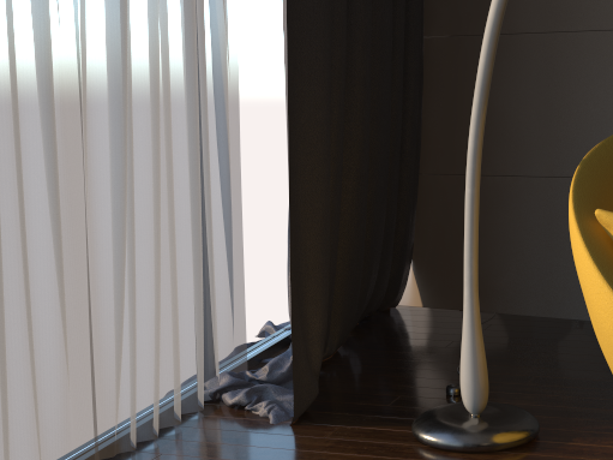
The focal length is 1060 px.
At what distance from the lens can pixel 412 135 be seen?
5075 millimetres

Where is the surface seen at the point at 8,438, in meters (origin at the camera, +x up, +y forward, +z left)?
(-0.50, 2.70, 0.70)

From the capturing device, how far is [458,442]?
10.3 feet

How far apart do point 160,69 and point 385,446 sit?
138 cm

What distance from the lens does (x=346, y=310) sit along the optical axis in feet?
14.5

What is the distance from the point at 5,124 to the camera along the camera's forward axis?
2719mm

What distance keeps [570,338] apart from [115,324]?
226 centimetres

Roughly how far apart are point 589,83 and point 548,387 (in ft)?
5.57

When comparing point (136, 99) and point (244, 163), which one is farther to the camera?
point (244, 163)

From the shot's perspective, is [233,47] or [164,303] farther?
[233,47]

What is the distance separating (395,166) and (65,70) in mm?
2221

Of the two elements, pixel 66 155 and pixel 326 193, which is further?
pixel 326 193

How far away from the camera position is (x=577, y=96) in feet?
16.1

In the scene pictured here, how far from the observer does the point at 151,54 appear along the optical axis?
335 centimetres

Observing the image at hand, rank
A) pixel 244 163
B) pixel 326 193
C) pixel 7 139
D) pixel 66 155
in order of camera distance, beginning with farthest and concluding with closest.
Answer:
pixel 244 163 > pixel 326 193 > pixel 66 155 > pixel 7 139

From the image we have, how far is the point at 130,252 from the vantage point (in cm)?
328

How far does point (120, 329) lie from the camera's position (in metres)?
3.19

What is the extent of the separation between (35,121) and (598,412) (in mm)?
1997

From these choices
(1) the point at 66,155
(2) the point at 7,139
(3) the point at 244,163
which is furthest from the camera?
(3) the point at 244,163

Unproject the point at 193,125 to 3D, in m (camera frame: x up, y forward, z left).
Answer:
(0.35, 3.62, 0.37)

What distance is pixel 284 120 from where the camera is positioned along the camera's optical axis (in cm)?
474

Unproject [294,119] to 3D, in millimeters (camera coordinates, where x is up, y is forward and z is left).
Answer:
(374, 3629, 36)

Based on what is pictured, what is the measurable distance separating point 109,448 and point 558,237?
8.59ft
